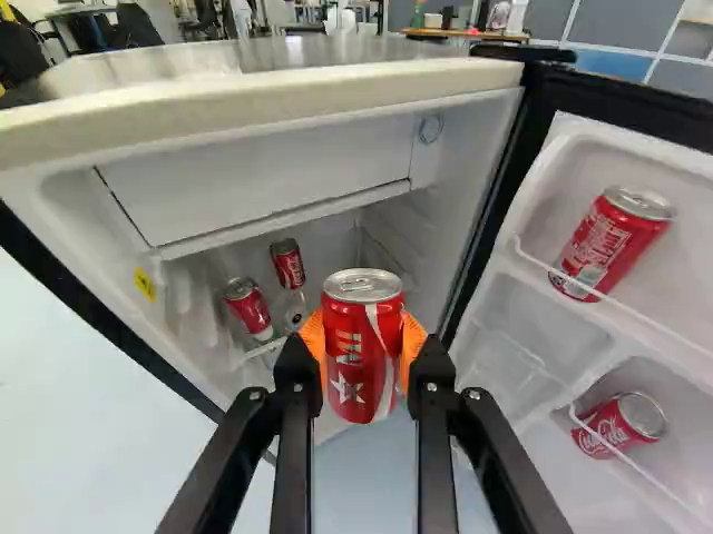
**Suppose the drink can at pixel (243,299) got nudged directly away from the red can at pixel (630,419). Would it move to the left or right in the image?**
left

**To increase the gap between the drink can at pixel (243,299) and the silver lid by moving only the drink can at pixel (243,299), do I sweep it left or right in the image?**
left

**If you counted objects on each side of the photo's vertical midline, which side's count, right or left, would leave out the silver lid?**
left

**Adding atmospheric haze in post, where far objects fade toward gray, which of the silver lid or the drink can at pixel (243,299) would keep more of its original color?**
the silver lid

**If a sonar at the camera pinged, whose echo would come back first, the silver lid or the drink can at pixel (243,299)?**
the silver lid

